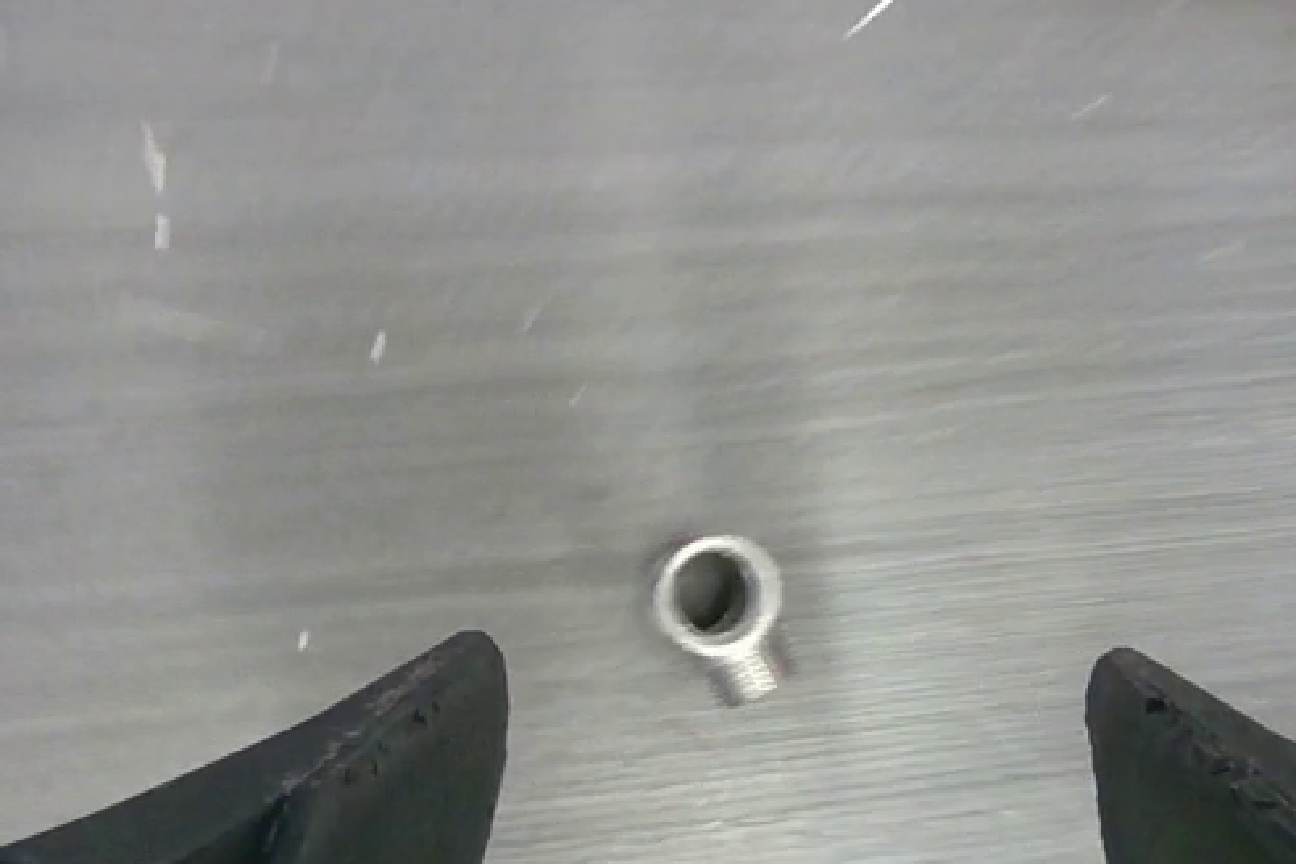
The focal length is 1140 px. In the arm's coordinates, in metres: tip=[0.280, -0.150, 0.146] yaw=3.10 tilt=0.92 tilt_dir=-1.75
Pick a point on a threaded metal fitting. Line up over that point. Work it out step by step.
Threaded metal fitting: at (720, 594)
Where the gripper would land: (700, 626)
Gap right in the picture ≈ 0.006 m
Gap up in the picture ≈ 0.008 m
Picture right, in the arm's axes = (cos(yaw), sin(yaw)) = (cos(3.10), sin(3.10)) = (-0.999, 0.042)
Picture up, in the arm's axes = (-sin(yaw), cos(yaw)) = (-0.042, -0.999)
Move = gap right × picture right + gap up × picture up = 0.006 × (-0.999, 0.042) + 0.008 × (-0.042, -0.999) = (-0.006, -0.008) m
New position = tip + move = (0.280, -0.150) + (-0.006, -0.008) = (0.274, -0.158) m
Distance to move = √((-0.006)² + (-0.008)²) = 0.010 m
Already lined up (within 0.02 m)? 0.010 < 0.02, so yes
